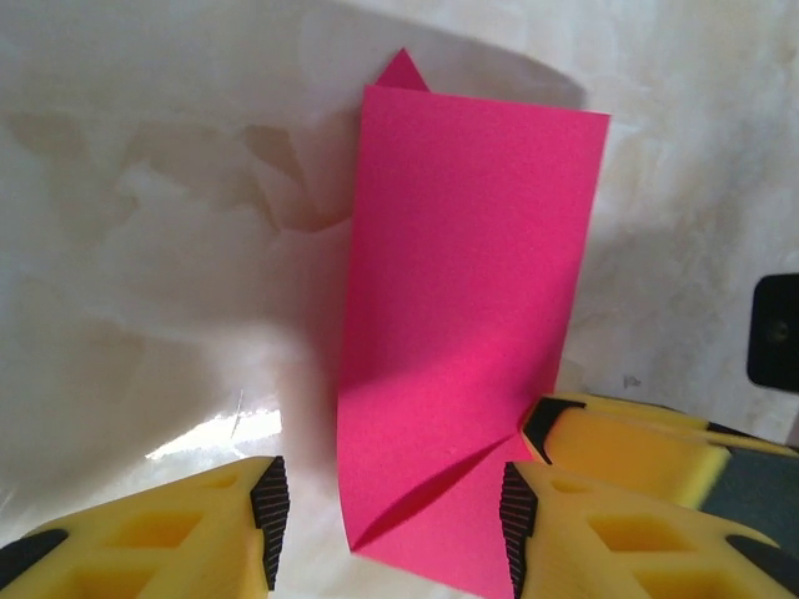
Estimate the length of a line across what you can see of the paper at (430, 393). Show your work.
Real size ≈ 12.5 cm
Endpoints: (398, 565), (487, 101)
Apparent size = √((487 - 398)² + (565 - 101)²) = 472 px
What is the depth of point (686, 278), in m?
0.209
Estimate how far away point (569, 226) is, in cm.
13.6
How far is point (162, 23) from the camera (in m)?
0.081
